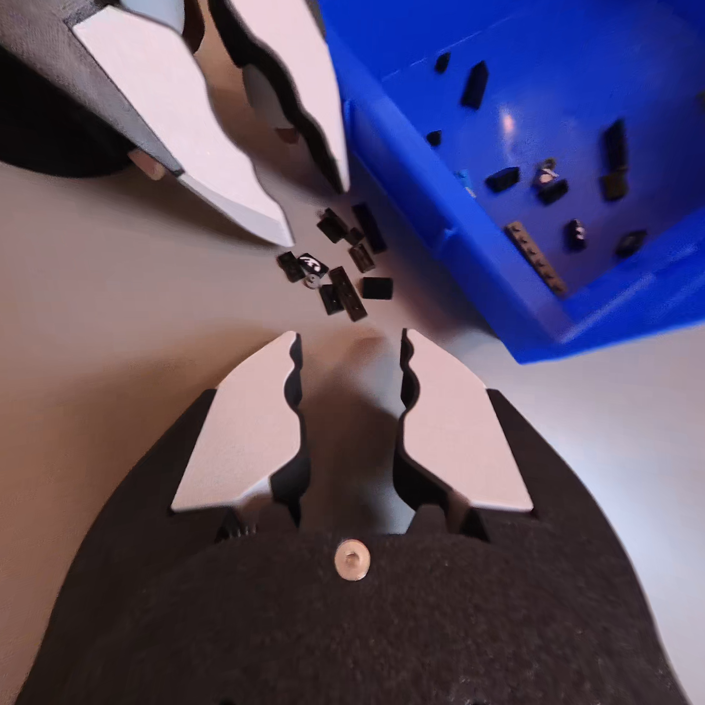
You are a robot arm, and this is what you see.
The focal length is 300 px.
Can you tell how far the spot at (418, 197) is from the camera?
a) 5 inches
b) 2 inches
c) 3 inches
a
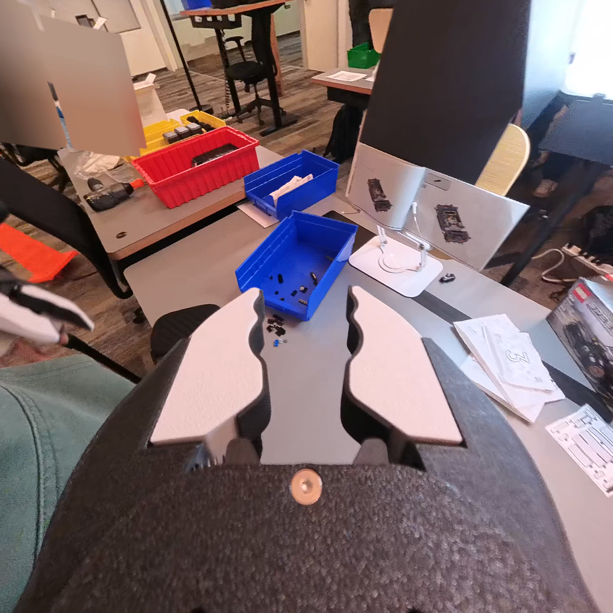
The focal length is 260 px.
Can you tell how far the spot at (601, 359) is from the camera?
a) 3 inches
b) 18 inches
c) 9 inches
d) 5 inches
b
